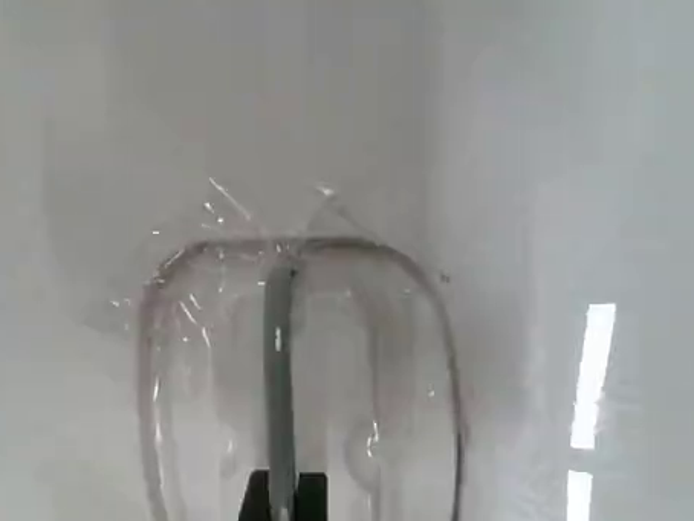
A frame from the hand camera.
Estimate the camera's range to the smooth white plastic lid at <567, 150>.
A. 17.0 cm
B. 34.1 cm
C. 8.5 cm
D. 68.4 cm
A
What's the depth of the surface at <480, 307> in this frame?
A. 38.8 cm
B. 17.7 cm
B
What distance is the surface at <288, 170> from the camera at?
A. 27.0 cm
B. 17.8 cm
C. 7.7 cm
D. 11.7 cm
B
